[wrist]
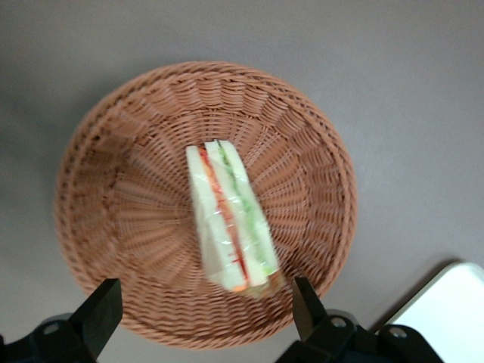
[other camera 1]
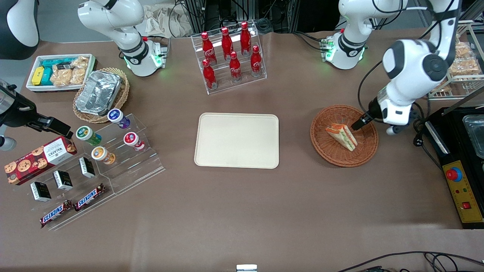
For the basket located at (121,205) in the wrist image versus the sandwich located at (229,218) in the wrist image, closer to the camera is the sandwich.
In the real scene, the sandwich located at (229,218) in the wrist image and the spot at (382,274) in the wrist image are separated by 251 mm, point to point.
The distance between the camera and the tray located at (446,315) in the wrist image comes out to 400 mm.
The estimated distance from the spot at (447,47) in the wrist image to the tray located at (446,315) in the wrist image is 343 mm.
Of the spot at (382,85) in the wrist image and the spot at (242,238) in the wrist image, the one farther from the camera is the spot at (382,85) in the wrist image.
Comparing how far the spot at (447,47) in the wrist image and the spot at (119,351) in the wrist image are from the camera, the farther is the spot at (119,351) in the wrist image.
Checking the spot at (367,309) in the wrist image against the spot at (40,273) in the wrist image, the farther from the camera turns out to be the spot at (367,309) in the wrist image.
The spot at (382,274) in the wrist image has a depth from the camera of 380 mm.
